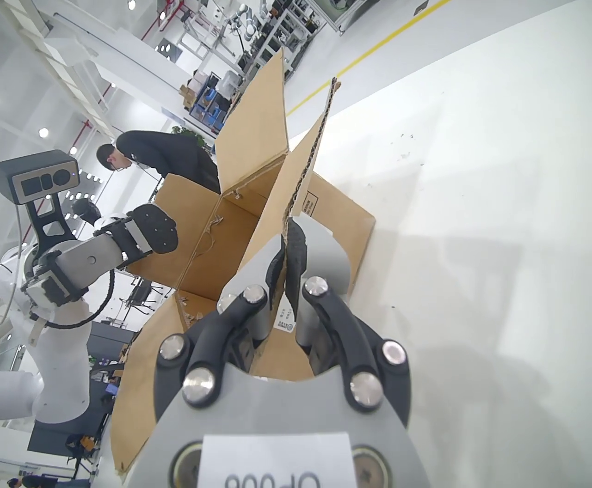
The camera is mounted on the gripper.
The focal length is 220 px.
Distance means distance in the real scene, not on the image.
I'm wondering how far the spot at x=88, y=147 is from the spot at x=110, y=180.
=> Roughly 119.7 centimeters.
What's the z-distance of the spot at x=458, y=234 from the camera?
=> Looks like 21.3 centimeters.
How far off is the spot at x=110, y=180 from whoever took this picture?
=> 571.0 centimeters or so.
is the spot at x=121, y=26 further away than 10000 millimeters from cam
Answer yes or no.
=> No.
